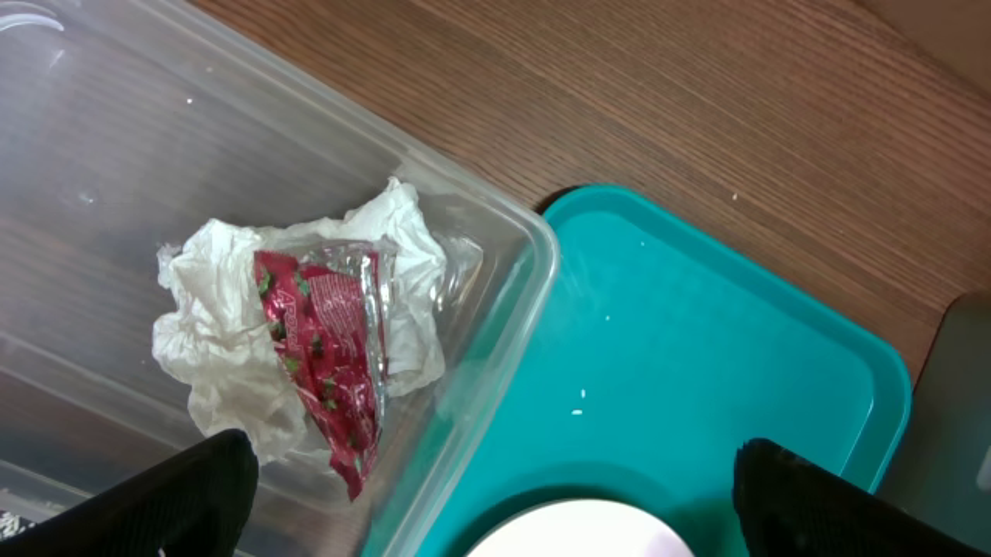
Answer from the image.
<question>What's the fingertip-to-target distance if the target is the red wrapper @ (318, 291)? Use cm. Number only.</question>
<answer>16.6</answer>
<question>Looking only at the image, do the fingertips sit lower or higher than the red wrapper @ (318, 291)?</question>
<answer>lower</answer>
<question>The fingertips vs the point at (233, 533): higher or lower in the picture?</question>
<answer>higher</answer>
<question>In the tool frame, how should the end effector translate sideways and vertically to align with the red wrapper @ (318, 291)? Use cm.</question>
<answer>left 8.4, down 3.7</answer>
